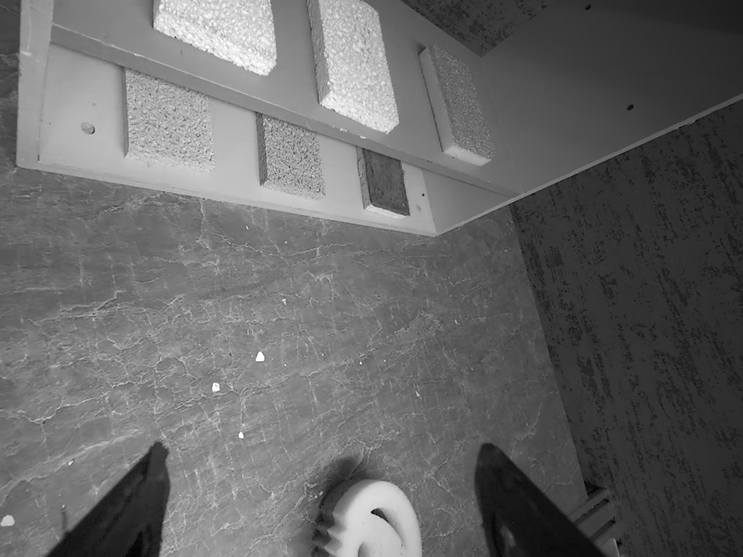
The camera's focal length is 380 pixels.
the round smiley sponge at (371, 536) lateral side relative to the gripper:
right
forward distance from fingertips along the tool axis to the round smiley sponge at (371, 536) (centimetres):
12.9
